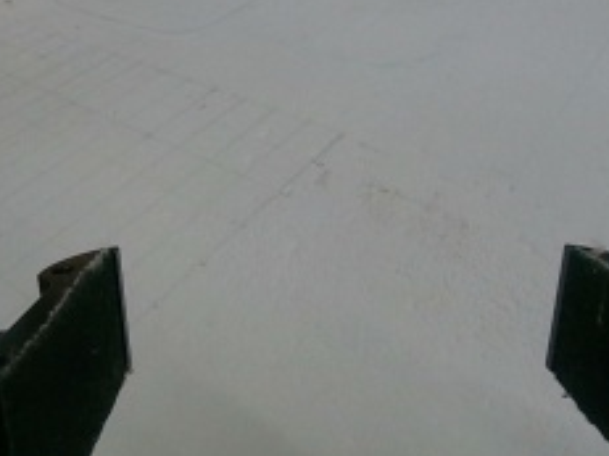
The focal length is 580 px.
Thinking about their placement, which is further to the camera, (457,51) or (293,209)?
(457,51)

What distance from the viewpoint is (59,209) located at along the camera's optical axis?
0.234 meters

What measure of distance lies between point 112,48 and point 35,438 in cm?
31.3

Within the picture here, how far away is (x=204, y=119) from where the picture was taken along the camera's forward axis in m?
0.277

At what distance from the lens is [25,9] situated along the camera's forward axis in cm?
39.0

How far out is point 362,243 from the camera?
211 millimetres

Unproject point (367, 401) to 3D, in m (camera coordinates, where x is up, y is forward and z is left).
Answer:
(-0.051, 0.165, -0.018)

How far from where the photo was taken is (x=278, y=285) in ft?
0.650

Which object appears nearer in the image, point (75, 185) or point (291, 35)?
point (75, 185)

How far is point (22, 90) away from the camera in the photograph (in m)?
0.307

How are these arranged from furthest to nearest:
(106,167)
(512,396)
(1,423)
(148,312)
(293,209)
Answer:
(106,167)
(293,209)
(148,312)
(512,396)
(1,423)

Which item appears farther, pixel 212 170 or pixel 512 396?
pixel 212 170

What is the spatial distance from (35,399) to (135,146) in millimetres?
210

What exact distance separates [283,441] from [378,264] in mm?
73

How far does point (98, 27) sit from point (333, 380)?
0.292m

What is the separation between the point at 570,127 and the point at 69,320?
0.242 metres

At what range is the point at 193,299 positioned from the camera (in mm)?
195

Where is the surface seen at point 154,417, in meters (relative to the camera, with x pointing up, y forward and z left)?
(-0.056, 0.163, 0.044)

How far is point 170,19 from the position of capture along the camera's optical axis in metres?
0.362

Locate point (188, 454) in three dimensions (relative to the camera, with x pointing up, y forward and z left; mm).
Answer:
(-63, 155, 32)

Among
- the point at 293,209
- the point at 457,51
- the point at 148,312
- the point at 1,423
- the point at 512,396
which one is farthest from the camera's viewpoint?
the point at 457,51

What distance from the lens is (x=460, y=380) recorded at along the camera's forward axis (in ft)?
0.554
